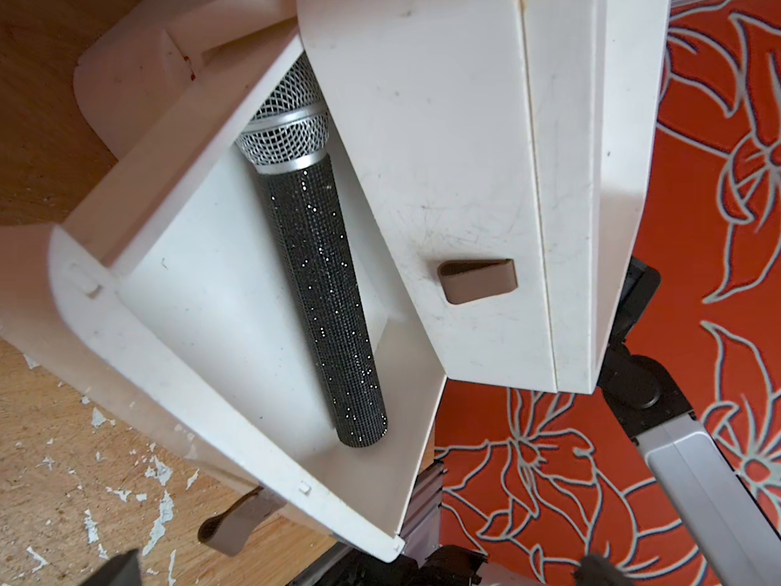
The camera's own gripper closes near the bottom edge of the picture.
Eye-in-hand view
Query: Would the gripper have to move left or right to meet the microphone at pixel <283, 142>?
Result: Left.
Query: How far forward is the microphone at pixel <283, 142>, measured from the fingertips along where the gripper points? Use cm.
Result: 14.9 cm.
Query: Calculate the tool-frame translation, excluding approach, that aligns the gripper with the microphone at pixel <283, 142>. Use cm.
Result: Left: 3.1 cm, up: 7.1 cm.
